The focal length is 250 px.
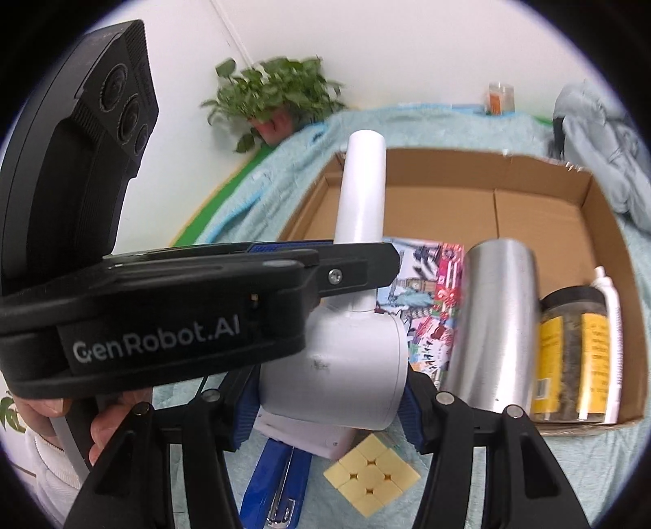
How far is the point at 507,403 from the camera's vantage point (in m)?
0.117

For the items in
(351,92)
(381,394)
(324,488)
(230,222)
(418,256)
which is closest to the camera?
(381,394)

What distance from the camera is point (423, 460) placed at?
179 millimetres

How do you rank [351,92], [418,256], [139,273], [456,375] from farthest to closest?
1. [351,92]
2. [418,256]
3. [456,375]
4. [139,273]

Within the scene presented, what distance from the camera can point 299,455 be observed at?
0.211 m

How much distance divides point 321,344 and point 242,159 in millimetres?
1007

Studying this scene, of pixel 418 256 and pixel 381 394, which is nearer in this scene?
pixel 381 394

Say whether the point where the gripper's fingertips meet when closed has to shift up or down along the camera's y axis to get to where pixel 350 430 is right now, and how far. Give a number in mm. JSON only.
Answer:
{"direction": "down", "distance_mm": 101}

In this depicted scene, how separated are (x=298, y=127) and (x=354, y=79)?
296 millimetres

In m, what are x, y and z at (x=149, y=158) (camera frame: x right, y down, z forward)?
(-0.538, -0.376, 0.556)

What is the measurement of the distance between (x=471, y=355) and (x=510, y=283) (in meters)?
0.068

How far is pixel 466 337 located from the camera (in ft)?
0.567

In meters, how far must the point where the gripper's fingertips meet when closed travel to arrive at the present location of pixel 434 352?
0.127

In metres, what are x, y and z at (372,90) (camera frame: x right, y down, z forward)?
(0.168, -0.696, 0.713)

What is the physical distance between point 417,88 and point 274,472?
1039 mm

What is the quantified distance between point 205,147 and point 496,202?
884mm

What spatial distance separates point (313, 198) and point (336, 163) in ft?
0.321

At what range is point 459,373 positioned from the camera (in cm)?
16.0

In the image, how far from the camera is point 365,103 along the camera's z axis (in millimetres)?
766

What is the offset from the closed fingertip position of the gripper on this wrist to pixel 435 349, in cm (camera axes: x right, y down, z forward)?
(9.9, 2.6, 7.9)

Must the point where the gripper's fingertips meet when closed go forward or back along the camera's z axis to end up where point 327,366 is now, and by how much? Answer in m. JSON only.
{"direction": "back", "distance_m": 0.041}

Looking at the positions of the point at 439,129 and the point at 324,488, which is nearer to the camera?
the point at 324,488

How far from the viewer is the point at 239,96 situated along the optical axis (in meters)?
0.633

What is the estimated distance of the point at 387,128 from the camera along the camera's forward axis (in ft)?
2.036

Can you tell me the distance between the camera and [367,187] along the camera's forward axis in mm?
124

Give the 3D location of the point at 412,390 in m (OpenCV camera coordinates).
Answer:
(0.031, 0.039, 0.081)

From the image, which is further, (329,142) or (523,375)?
(329,142)
